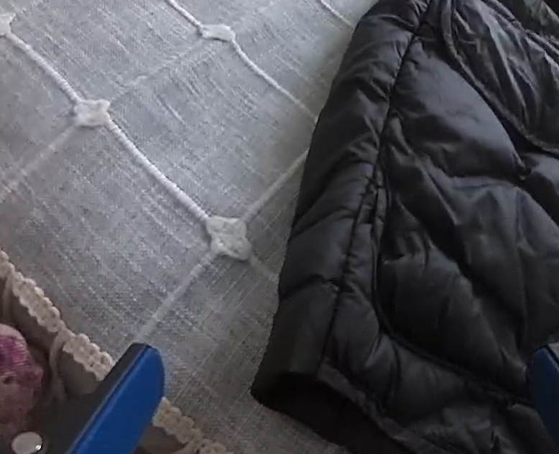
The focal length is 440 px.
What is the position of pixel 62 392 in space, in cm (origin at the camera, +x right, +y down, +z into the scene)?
(-7.6, 5.5, 13.1)

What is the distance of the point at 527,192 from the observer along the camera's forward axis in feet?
0.59

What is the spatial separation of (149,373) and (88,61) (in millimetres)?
138

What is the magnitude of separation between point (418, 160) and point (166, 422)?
131 mm

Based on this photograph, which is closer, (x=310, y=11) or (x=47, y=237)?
(x=47, y=237)

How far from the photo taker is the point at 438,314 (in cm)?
13.9

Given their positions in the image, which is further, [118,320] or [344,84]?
[344,84]

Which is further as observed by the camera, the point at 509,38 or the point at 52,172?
the point at 509,38

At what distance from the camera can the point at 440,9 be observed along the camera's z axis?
0.21 m

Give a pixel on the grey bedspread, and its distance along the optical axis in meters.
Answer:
(111,11), 0.185 meters

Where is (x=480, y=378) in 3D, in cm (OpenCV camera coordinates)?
(7.1, 5.5, 14.2)

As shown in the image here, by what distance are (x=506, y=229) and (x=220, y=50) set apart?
0.15 meters

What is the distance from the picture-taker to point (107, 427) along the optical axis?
0.08 metres

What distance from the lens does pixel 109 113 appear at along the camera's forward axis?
16.5 centimetres

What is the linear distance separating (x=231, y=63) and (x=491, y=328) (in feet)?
0.52

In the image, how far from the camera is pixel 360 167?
0.16m

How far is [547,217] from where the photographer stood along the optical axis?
0.17m

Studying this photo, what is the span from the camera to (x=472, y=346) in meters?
0.14
